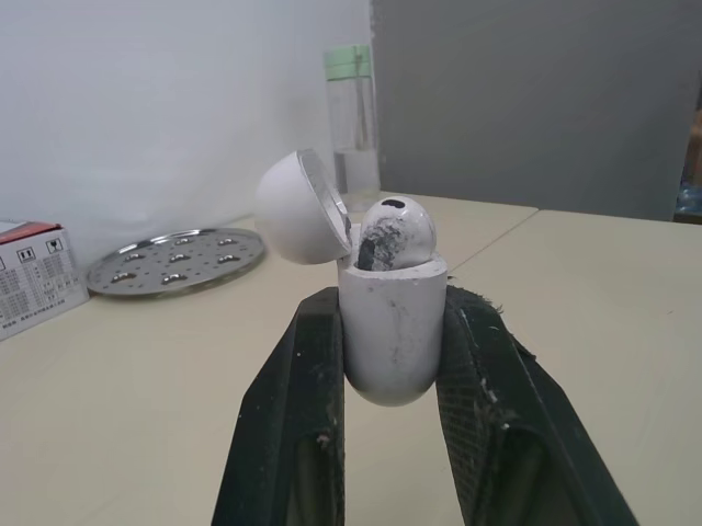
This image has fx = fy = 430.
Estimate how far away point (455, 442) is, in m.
0.073
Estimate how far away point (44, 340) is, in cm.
39.4
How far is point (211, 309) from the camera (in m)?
0.419
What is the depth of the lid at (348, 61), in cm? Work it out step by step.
Real span ≈ 7.1 cm
Opposite edges: (324, 65), (370, 59)
Span in pixels = √((370 - 324)² + (65 - 59)²) = 46 px
Depth = focal length · real span / span in pixels = 430 · 7.1 / 46 = 66.4 cm
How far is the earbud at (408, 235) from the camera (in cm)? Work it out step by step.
Real span ≈ 1.3 cm
Opposite edges: (361, 231), (434, 238)
Span in pixels = √((434 - 361)² + (238 - 231)²) = 73 px
Depth = focal length · real span / span in pixels = 430 · 1.3 / 73 = 7.7 cm
